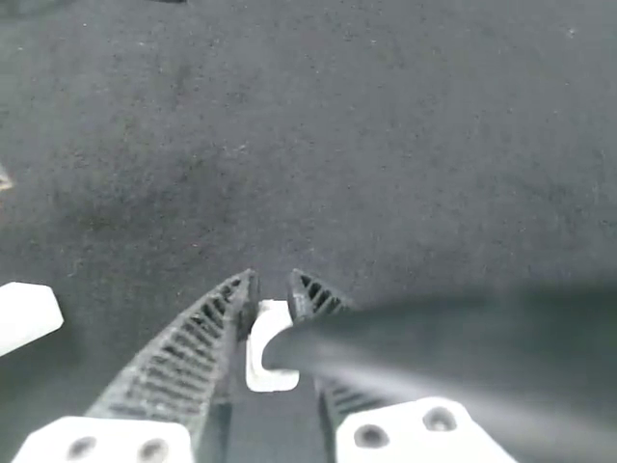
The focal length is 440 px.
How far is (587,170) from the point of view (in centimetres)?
23.9

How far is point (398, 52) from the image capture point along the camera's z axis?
0.799ft

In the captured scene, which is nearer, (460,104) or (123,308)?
(123,308)

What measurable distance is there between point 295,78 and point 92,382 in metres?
0.178

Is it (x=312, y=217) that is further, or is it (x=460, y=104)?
(x=460, y=104)

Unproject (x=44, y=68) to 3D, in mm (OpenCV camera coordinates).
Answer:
(-131, -80, 223)

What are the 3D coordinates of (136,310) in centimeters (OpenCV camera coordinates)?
(-7.7, 3.9, 20.3)

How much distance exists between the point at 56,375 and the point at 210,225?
0.094m

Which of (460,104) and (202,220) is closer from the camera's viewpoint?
(202,220)

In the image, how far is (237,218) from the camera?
21.6 centimetres

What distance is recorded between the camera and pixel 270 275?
0.696 feet

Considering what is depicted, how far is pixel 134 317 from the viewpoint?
203 millimetres

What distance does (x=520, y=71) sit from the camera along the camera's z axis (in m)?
0.248

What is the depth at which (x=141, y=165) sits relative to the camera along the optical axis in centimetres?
21.7

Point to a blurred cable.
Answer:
(443, 338)

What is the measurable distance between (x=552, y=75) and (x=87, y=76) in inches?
9.96

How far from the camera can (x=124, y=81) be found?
22.6 cm

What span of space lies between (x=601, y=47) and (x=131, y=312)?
0.297 m
